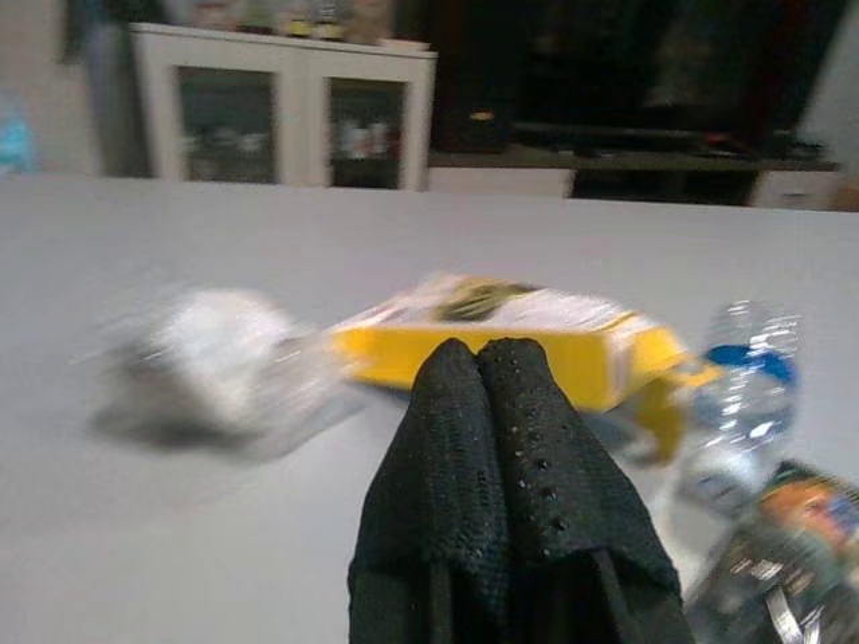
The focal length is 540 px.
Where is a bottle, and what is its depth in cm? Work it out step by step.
Pixel: (741, 415)
Opposite edges: (695, 394), (790, 421)
Apparent size = sqrt((790 - 695)**2 + (421 - 394)**2) = 99 px
True size ~ 4.8 cm
Distance from the camera = focal length * true size / apparent size = 540 * 4.8 / 99 = 26.2 cm
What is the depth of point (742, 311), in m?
0.332
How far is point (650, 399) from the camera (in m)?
0.264
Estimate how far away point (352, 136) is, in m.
1.327
